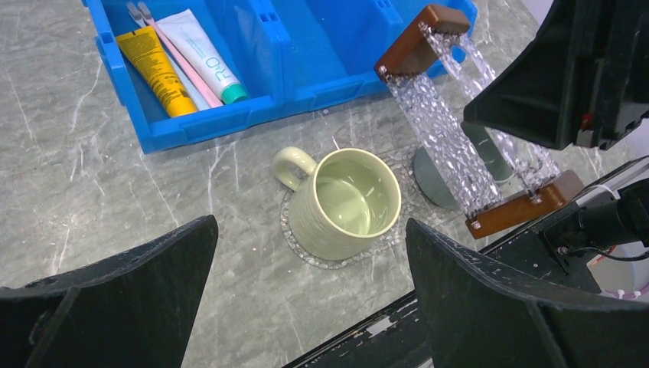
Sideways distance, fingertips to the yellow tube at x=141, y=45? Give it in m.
0.210 m to the left

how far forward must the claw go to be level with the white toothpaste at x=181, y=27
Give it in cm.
about 33.2 cm

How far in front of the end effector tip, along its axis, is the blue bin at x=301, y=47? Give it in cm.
about 37.6 cm

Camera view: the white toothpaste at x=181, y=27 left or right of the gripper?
left

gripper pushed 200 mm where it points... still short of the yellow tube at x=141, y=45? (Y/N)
Y

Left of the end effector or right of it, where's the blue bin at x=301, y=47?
left

